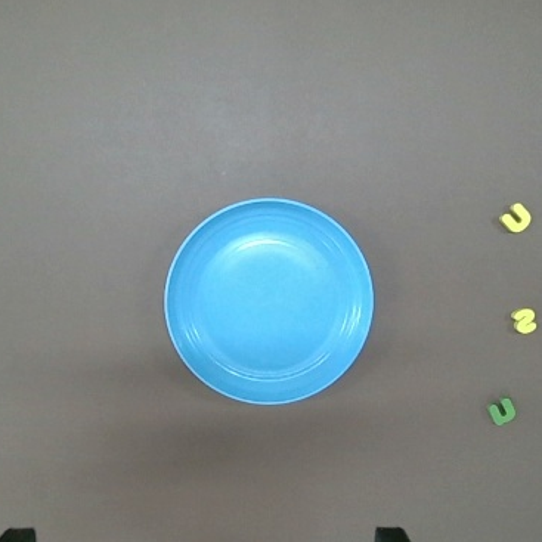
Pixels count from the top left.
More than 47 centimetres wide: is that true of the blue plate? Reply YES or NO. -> NO.
